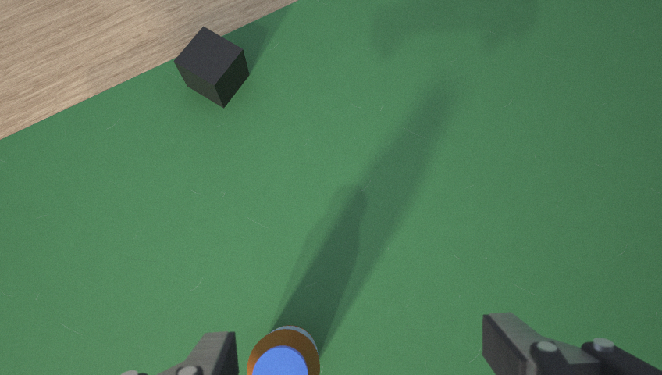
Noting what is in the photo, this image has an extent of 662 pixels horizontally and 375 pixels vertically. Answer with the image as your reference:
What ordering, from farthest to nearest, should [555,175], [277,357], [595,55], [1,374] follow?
[595,55] → [555,175] → [1,374] → [277,357]

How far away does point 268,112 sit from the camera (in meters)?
0.395

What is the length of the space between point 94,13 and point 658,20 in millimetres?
1632

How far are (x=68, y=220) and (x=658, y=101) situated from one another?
566 millimetres

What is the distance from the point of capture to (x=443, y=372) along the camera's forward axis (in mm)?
339

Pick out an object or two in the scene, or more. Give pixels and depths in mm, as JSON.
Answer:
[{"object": "block", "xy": [212, 66], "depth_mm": 358}, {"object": "bottle", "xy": [286, 355], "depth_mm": 230}]

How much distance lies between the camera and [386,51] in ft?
1.377

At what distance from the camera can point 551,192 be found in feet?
1.270

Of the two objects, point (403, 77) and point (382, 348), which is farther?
point (403, 77)

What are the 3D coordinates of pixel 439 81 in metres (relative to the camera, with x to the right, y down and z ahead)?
(0.106, -0.104, 0.413)

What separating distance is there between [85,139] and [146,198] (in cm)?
8.1

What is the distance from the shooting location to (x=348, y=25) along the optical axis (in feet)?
1.397

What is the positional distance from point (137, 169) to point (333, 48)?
0.218 meters

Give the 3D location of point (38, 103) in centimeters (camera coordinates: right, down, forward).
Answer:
(-96.0, -27.6, 137.9)

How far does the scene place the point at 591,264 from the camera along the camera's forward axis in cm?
37.0

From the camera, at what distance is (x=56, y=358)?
328 mm

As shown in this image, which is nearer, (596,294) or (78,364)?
(78,364)

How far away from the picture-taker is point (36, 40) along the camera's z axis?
4.732 ft
